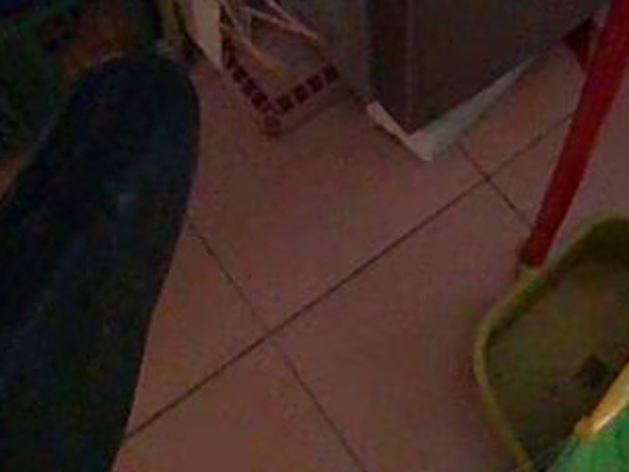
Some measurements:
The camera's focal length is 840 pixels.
depth reading for the spot at pixel x=611, y=367: 789 mm.
depth of the spot at pixel x=522, y=260: 716 mm.
straight-line distance the spot at pixel x=341, y=411 to the spot at pixel x=462, y=176: 266 mm.
depth of the spot at pixel x=440, y=291: 835 mm.
the spot at pixel x=341, y=411 camera distance: 806 mm.
d(the spot at pixel x=384, y=238, the spot at pixel x=440, y=291): 78 mm.
the spot at pixel x=17, y=77 depth (from camera): 758 mm.
the spot at pixel x=384, y=238 depth estimate: 856 mm.
